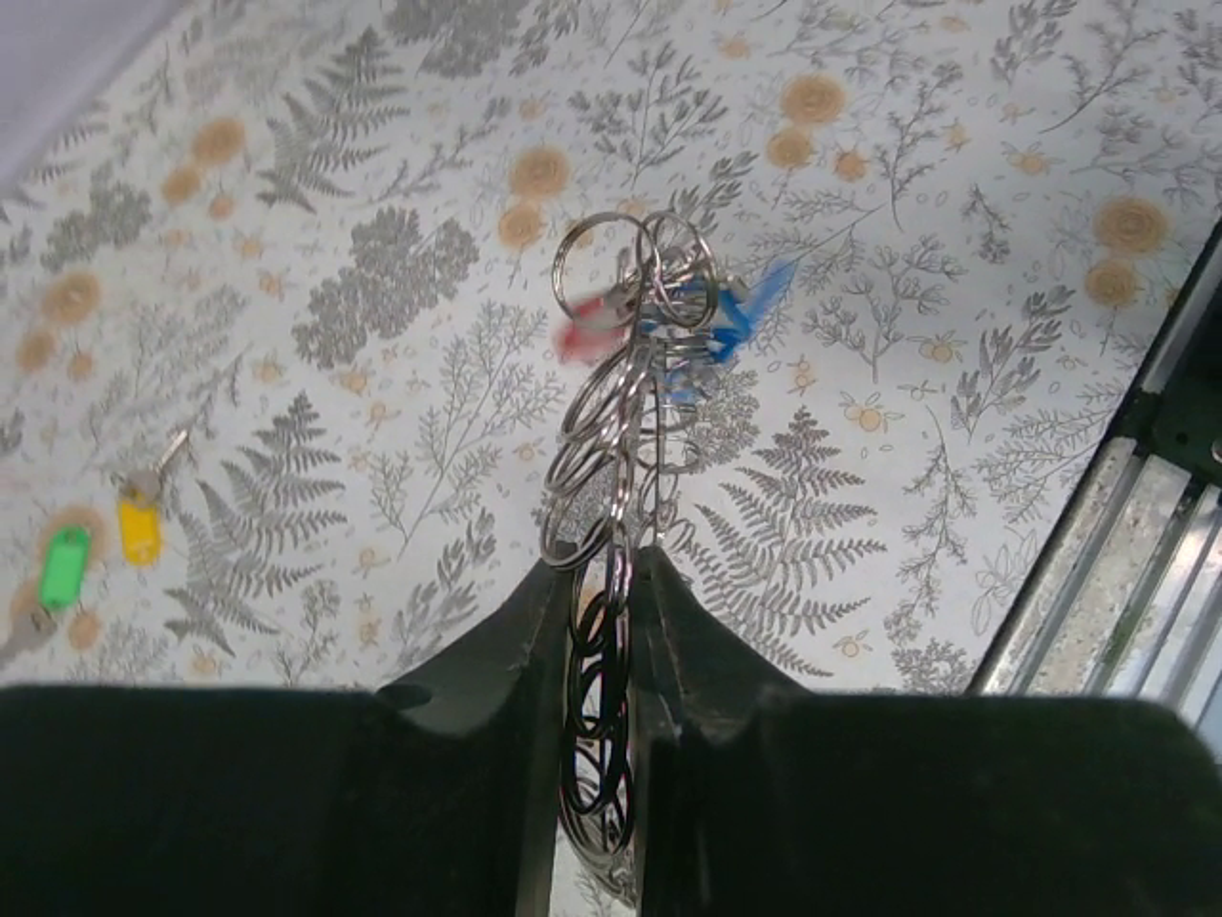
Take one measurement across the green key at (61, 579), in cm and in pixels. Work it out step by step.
Physical span ≈ 5.3 cm
Endpoints: (53, 615), (74, 526)
Span in the image = √((74 - 53)² + (615 - 526)²) = 91 px
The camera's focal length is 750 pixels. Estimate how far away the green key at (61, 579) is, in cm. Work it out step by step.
Distance = focal length × physical span / span in the image = 750 × 5.3 / 91 = 43.7 cm
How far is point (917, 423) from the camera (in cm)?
40.7
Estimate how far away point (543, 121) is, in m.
0.49
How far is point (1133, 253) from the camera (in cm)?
42.1
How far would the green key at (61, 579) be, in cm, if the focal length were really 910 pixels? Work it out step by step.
Distance = focal length × physical span / span in the image = 910 × 5.3 / 91 = 53.0 cm
